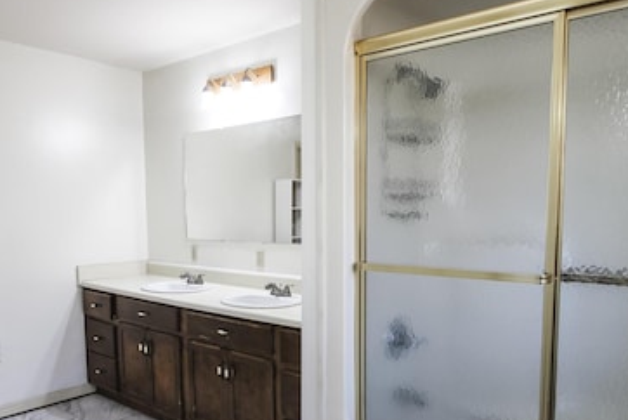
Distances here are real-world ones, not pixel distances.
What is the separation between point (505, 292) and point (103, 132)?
136 inches

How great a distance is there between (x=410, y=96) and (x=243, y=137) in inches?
76.9

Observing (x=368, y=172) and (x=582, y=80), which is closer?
(x=582, y=80)

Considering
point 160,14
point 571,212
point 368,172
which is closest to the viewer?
point 571,212

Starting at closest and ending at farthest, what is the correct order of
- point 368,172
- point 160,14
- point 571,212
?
point 571,212 → point 368,172 → point 160,14

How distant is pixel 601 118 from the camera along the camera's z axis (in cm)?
136

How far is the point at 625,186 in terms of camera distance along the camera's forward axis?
51.8 inches

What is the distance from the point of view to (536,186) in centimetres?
145

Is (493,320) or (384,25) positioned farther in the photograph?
(384,25)

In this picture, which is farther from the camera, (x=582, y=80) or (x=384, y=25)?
(x=384, y=25)

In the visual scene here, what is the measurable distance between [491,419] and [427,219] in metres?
0.68

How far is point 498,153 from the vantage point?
153 centimetres

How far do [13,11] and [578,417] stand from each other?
3443 millimetres

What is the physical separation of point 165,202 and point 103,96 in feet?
3.02

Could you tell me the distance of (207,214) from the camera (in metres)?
3.75

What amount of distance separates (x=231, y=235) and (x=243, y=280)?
0.35 meters

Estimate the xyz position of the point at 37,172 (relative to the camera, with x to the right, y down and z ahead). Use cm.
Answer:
(-195, -25, 366)

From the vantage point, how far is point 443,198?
1640 millimetres

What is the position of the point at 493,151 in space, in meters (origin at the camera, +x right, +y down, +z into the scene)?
(0.55, -0.17, 1.54)

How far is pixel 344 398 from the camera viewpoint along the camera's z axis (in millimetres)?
1777

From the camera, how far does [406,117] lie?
1.75m

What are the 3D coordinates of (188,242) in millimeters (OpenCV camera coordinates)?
(-966, 261, 3901)

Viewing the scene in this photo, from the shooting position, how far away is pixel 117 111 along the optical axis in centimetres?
411
